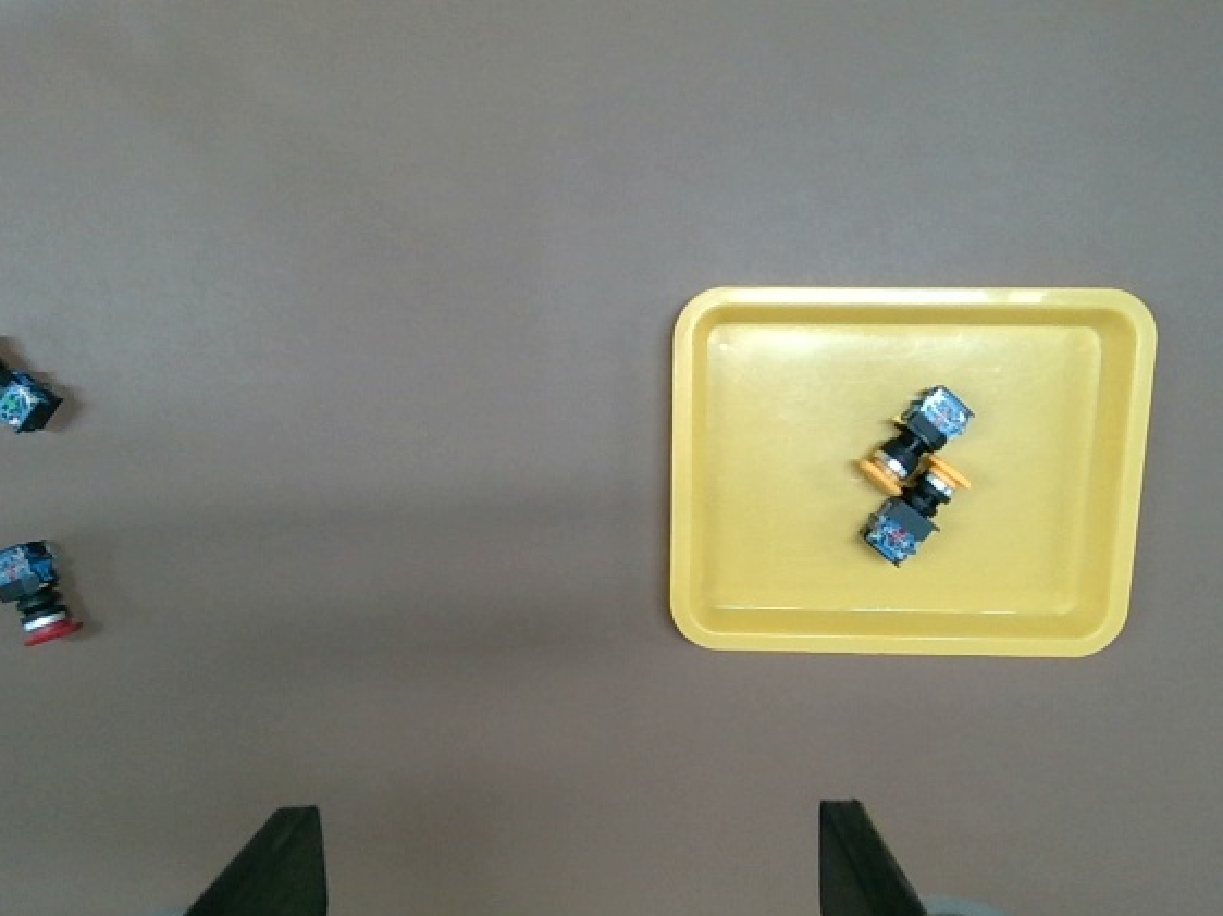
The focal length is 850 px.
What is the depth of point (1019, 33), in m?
0.57
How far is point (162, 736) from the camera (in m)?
0.70
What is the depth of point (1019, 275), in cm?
59.9
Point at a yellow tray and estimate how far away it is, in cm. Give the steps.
Pixel: (793, 377)
Edge pixels: (674, 468), (1142, 473)
Size in the image = √((1142 - 674)² + (473 - 468)²) = 468 px
Physical size ≈ 33.4 cm
Depth = focal length × physical size / size in the image = 850 × 33.4 / 468 = 60.7 cm
